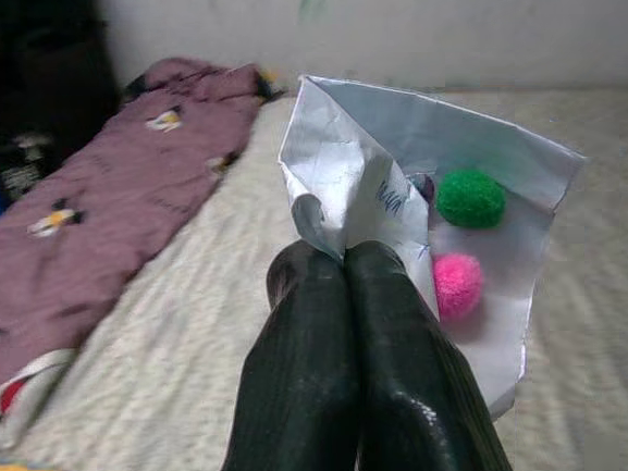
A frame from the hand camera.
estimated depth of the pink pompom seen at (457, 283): 5.2 inches
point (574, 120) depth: 40.5 inches
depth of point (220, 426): 18.6 inches
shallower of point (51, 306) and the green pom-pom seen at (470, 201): the green pom-pom seen at (470, 201)
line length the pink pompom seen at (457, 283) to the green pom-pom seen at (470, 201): 1.0 inches
